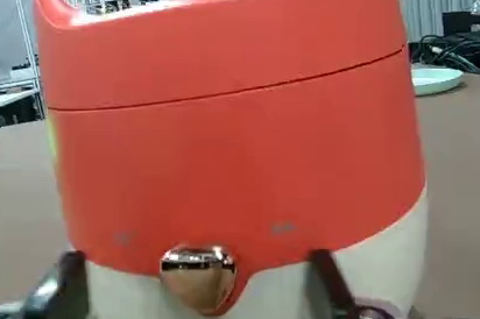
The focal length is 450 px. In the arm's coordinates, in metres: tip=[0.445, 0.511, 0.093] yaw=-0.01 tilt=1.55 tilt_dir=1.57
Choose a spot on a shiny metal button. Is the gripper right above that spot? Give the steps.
Shiny metal button: pixel (197, 275)
Spot straight below the gripper: (201, 260)
Gap right in the image ≈ -0.001 m
Gap up in the image ≈ -0.006 m
Image right, in the arm's axes = (cos(yaw), sin(yaw)) = (cos(-0.01), sin(-0.01)) = (1.000, -0.010)
Image up, in the arm's axes = (-sin(yaw), cos(yaw)) = (0.010, 1.000)
Move = gap right × image right + gap up × image up = -0.001 × (1.000, -0.010) + (-0.006) × (0.010, 1.000) = (-0.001, -0.006) m
Target = tip + move = (0.445, 0.511) + (-0.001, -0.006) = (0.444, 0.505) m
Distance to move = √((-0.001)² + (-0.006)²) = 0.006 m
Lined up (within 0.02 m)? 0.006 < 0.02, so yes
